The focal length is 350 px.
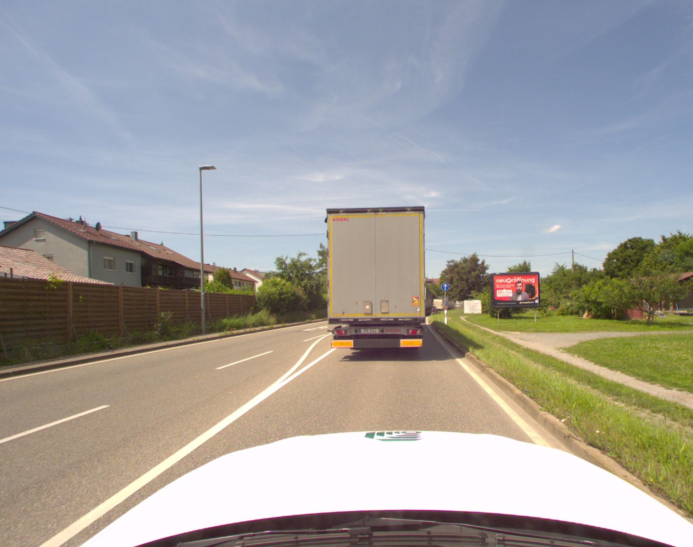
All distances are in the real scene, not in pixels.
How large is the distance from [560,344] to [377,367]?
34.1 feet

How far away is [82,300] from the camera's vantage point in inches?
466

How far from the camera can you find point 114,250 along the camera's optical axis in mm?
38046

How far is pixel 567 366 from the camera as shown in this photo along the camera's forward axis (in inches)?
339

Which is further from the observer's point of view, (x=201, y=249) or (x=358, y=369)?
(x=201, y=249)

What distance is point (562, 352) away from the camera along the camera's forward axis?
11.4 metres

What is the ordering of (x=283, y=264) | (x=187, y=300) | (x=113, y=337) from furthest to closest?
1. (x=283, y=264)
2. (x=187, y=300)
3. (x=113, y=337)

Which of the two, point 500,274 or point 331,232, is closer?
point 331,232

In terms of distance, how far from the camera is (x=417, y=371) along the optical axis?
789 cm

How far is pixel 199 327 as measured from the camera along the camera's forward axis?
17693 millimetres

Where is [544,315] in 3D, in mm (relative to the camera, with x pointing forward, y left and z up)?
(32995, -20379, -4163)

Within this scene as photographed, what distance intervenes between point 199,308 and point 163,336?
11.2ft

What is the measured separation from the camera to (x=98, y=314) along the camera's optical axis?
40.6ft

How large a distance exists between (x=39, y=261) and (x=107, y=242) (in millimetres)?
8379

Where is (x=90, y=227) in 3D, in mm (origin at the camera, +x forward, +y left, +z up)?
(40932, 26759, 4560)

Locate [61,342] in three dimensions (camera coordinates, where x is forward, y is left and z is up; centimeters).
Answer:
(1105, 818, -203)

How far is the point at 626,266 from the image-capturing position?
54.7m

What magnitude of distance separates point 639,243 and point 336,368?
239 ft

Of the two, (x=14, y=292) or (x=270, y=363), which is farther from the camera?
(x=14, y=292)

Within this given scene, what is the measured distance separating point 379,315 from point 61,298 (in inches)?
371

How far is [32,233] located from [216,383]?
38633 mm

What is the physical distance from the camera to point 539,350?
39.9 ft

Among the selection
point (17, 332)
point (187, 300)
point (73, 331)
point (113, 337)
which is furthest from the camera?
point (187, 300)
